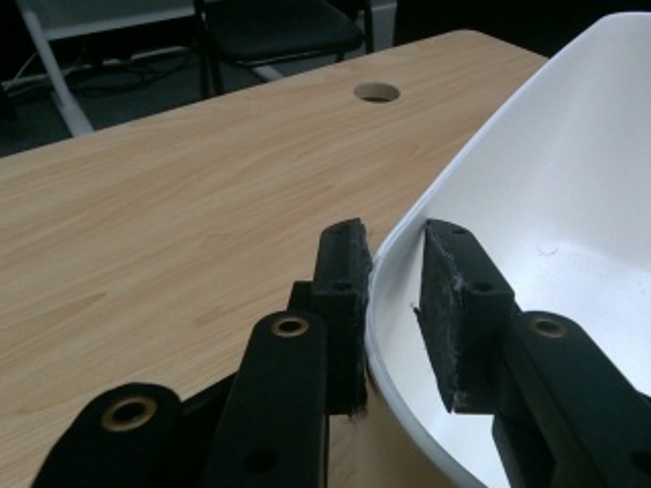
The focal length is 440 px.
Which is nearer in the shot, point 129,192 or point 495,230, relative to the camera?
point 495,230

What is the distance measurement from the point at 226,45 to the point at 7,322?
911 mm

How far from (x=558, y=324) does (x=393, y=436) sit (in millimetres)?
33

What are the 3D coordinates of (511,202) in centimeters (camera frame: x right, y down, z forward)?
(9.4, -2.1, 21.7)

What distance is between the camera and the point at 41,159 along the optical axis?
1.242ft

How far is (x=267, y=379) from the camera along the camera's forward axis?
2.39 inches

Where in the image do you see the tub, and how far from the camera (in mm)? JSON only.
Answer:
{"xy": [580, 184], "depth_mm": 250}

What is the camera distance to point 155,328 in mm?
254

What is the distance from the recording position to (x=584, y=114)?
9.10 inches

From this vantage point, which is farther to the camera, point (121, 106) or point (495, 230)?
point (121, 106)

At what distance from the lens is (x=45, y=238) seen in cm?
30.9

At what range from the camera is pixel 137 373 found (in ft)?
0.77

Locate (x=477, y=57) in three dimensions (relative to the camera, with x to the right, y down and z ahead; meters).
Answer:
(0.192, -0.236, 0.547)

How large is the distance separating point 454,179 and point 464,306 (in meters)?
0.08

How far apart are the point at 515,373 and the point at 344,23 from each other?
1.22 meters

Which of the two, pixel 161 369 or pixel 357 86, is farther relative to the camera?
pixel 357 86

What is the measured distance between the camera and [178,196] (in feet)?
1.12

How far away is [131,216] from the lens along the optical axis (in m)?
0.33
